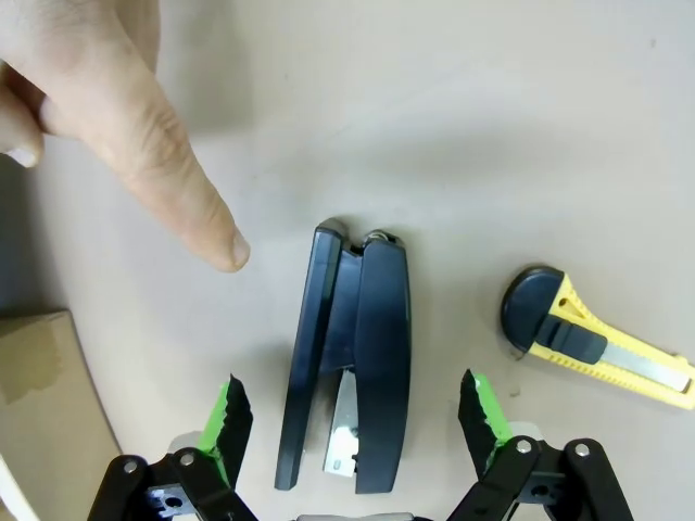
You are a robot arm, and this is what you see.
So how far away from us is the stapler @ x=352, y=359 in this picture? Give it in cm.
Close to 14.9 centimeters.
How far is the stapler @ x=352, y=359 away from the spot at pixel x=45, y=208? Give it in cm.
Approximately 19.9 centimeters.
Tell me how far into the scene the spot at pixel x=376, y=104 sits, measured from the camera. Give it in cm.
It's about 15.1 centimeters away.
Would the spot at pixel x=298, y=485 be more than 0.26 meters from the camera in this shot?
nope
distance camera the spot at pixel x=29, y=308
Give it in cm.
The spot at pixel x=29, y=308 sits about 20.2 centimeters away.
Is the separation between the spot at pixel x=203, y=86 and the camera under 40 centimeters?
yep
